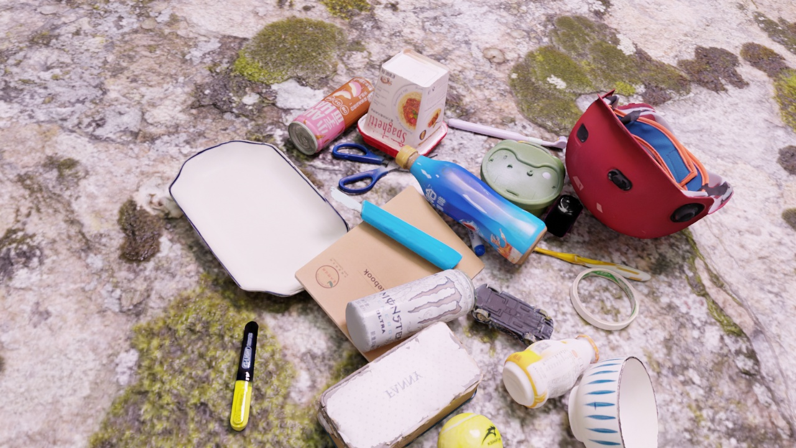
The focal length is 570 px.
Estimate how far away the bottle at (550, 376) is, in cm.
63.9
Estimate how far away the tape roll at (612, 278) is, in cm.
73.4
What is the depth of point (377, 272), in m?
0.699
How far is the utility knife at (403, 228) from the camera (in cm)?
71.1
